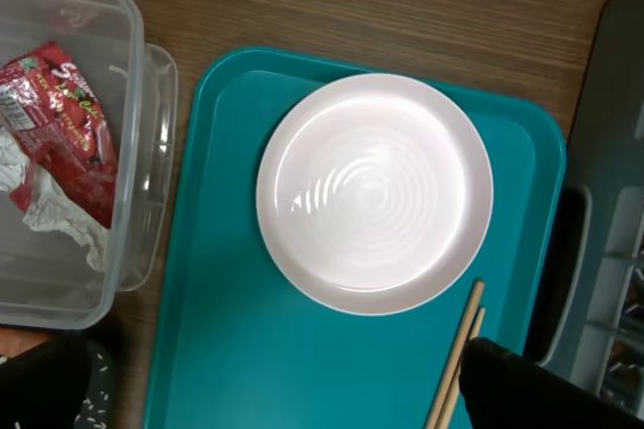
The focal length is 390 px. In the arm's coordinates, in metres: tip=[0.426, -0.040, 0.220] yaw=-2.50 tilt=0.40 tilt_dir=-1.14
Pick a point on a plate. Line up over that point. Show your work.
Plate: pixel (375, 189)
Where the gripper would land: (251, 237)
Offset right in the picture ≈ 0.100 m
Offset up in the picture ≈ 0.040 m
Picture right, in the arm's axes = (cos(yaw), sin(yaw)) = (cos(-2.50), sin(-2.50)) = (-0.801, -0.598)
Picture up, in the arm's axes = (-sin(yaw), cos(yaw)) = (0.598, -0.801)
Move = offset right × picture right + offset up × picture up = 0.100 × (-0.801, -0.598) + 0.040 × (0.598, -0.801) = (-0.056, -0.092) m
New position = tip + move = (0.426, -0.040) + (-0.056, -0.092) = (0.370, -0.132) m
Length of the move = √((-0.056)² + (-0.092)²) = 0.108 m
Lined up to begin with (within 0.02 m)? 0.108 ≥ 0.02, so no
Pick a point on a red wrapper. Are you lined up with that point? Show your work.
Red wrapper: pixel (40, 92)
Where the gripper would land: (251, 237)
Offset right in the picture ≈ -0.150 m
Offset up in the picture ≈ 0.105 m
Picture right, in the arm's axes = (cos(yaw), sin(yaw)) = (cos(-2.50), sin(-2.50)) = (-0.801, -0.598)
Picture up, in the arm's axes = (-sin(yaw), cos(yaw)) = (0.598, -0.801)
Move = offset right × picture right + offset up × picture up = -0.150 × (-0.801, -0.598) + 0.105 × (0.598, -0.801) = (0.183, 0.006) m
New position = tip + move = (0.426, -0.040) + (0.183, 0.006) = (0.609, -0.034) m
Length of the move = √(0.183² + 0.006²) = 0.183 m
Lined up (within 0.02 m)? 0.183 ≥ 0.02, so no
